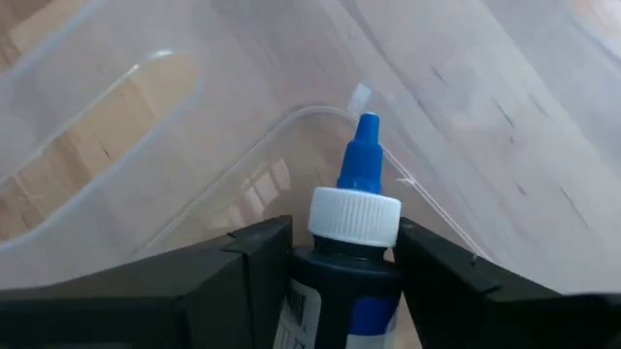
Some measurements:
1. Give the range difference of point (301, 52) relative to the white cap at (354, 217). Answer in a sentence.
The camera's distance to point (301, 52) is greater than its distance to the white cap at (354, 217) by 3.5 centimeters.
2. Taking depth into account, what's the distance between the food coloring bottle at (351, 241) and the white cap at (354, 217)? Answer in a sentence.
The distance from the food coloring bottle at (351, 241) to the white cap at (354, 217) is 0.7 centimeters.
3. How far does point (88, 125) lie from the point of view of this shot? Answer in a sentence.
Seen from the camera, point (88, 125) lies at a depth of 11.8 centimeters.
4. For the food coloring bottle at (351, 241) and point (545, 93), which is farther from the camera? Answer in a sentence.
Between the food coloring bottle at (351, 241) and point (545, 93), the one lying at greater depth is point (545, 93).
